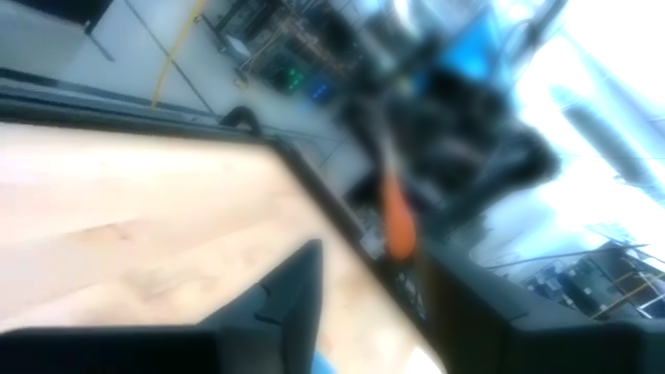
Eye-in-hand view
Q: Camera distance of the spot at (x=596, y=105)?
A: It's about 3.81 metres away.
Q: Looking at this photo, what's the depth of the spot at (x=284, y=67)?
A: About 4.46 metres from the camera.
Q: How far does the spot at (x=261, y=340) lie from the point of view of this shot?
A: About 0.05 metres.
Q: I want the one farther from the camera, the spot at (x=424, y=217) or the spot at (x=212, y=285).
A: That would be the spot at (x=424, y=217).
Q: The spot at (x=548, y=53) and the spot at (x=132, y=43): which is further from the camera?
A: I think the spot at (x=548, y=53).
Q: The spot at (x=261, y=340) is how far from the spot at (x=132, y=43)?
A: Roughly 3.09 metres in a straight line.
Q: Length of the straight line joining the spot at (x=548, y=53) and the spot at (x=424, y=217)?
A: Just about 4.31 metres.
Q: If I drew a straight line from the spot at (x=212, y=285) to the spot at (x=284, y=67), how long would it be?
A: Approximately 4.50 metres.
